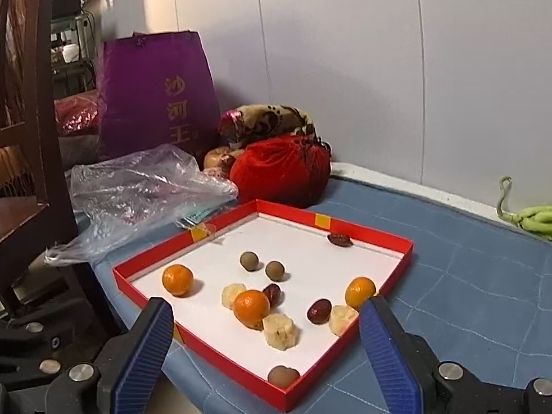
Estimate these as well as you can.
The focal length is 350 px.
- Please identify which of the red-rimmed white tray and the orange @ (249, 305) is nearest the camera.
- Should be the orange.
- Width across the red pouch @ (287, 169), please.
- Around 162 mm, I'd say.
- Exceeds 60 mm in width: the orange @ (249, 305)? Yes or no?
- No.
